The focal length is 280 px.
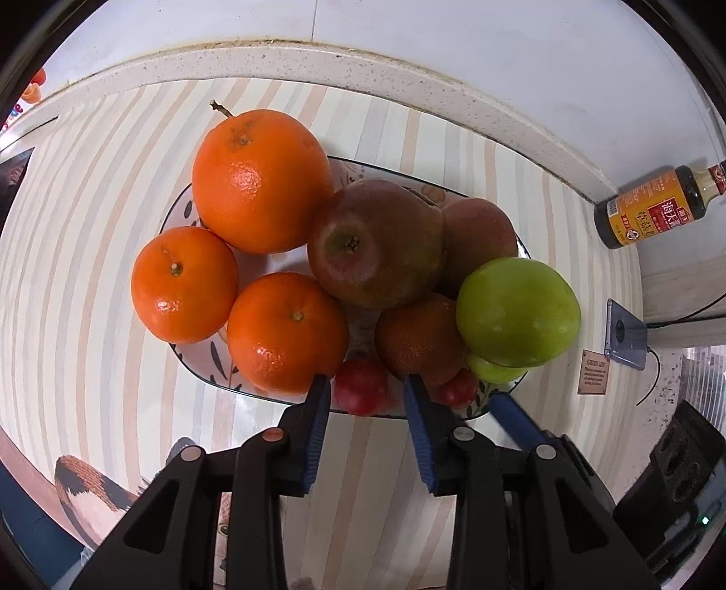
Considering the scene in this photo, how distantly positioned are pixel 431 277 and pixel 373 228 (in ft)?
0.112

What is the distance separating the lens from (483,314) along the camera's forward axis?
0.111 m

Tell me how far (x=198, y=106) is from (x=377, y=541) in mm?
425

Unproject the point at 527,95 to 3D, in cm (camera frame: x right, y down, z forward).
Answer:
(15.7, -20.7, 17.5)

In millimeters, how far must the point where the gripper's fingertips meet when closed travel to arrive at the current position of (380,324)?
33

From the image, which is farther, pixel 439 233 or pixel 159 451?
pixel 159 451

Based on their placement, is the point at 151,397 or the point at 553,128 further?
the point at 553,128

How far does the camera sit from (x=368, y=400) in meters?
0.141

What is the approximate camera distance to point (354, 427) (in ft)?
0.591

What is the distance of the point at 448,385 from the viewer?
15.9cm

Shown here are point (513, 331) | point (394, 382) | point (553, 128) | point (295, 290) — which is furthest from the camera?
point (553, 128)

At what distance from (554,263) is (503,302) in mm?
196

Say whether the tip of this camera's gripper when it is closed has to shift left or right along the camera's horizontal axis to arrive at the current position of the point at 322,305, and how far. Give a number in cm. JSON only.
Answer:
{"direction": "left", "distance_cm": 2.0}

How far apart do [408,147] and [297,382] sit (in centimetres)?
21.0

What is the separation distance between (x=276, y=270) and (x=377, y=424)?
12.5cm

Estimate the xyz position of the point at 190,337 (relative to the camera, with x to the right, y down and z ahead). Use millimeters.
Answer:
(-89, 15, 122)

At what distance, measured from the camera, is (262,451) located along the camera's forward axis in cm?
6.5

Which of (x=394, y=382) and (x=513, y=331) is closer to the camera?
(x=513, y=331)

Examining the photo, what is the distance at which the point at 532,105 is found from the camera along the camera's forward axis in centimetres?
18.5

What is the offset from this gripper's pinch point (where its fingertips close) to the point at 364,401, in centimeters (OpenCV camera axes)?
(0.0, 1.4, 1.1)

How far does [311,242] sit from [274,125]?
0.063 meters

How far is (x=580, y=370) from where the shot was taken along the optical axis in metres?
0.232

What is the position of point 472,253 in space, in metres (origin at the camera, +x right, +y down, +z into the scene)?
(0.057, -0.029, 0.139)

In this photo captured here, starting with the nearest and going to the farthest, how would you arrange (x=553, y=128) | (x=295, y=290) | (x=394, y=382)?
(x=295, y=290) < (x=394, y=382) < (x=553, y=128)

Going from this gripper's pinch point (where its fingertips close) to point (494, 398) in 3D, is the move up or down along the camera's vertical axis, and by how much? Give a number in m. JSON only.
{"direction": "down", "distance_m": 0.026}

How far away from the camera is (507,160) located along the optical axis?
23.9cm

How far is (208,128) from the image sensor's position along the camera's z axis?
18.1 cm
